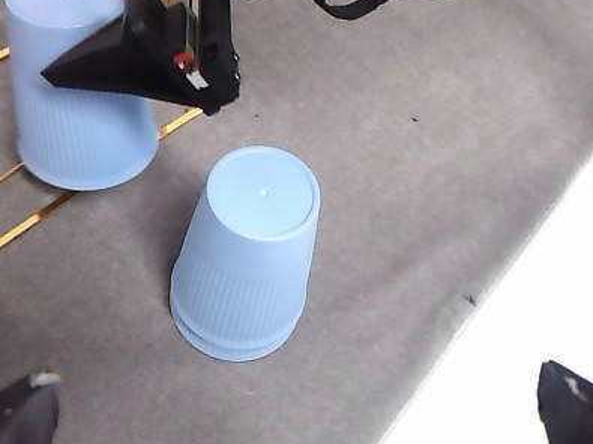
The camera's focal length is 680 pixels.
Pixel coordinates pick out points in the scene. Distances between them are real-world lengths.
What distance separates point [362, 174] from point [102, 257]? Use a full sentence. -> In the real scene, point [362, 174] and point [102, 257] are separated by 20.0 cm, point to point.
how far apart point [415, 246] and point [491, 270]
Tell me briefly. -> The distance from point [415, 246] to point [491, 270] is 5.8 cm.
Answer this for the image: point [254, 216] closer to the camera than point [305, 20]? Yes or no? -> Yes
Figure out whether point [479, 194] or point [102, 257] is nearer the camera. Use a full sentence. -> Looking at point [102, 257] and point [479, 194], what sits nearer the lens is point [102, 257].
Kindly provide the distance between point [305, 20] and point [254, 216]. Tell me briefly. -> As the crow flies, point [305, 20] to point [254, 216] is 31.6 cm.
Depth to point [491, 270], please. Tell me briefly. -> Measured from the camera, point [491, 270] is 49.3 cm away.
